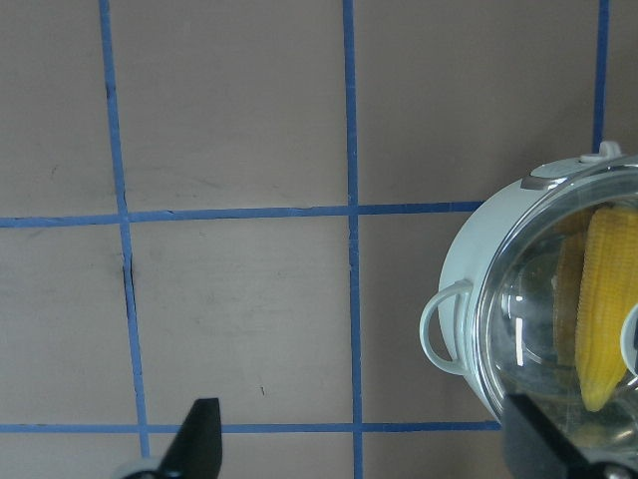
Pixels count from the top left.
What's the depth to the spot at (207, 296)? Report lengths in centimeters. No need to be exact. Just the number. 49
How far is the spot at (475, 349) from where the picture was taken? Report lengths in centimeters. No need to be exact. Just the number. 34
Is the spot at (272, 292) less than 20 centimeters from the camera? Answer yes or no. No.
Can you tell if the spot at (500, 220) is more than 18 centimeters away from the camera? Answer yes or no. Yes.
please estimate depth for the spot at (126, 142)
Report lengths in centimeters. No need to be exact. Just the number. 47
